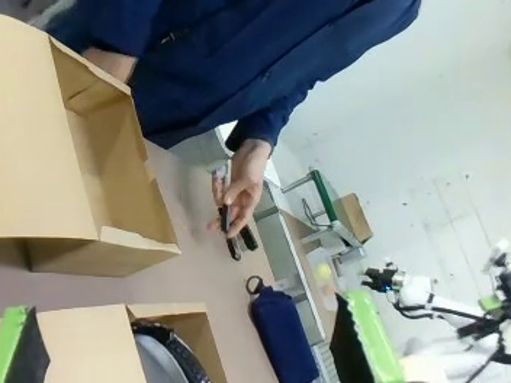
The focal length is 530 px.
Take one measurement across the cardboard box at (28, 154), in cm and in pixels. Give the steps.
Physical size ≈ 23.4 cm
Edge pixels: (28, 26), (28, 253)
Apparent size = 253 - 26 = 227 px
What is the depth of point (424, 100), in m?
3.483
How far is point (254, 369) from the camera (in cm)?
89.6
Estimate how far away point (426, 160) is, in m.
3.369
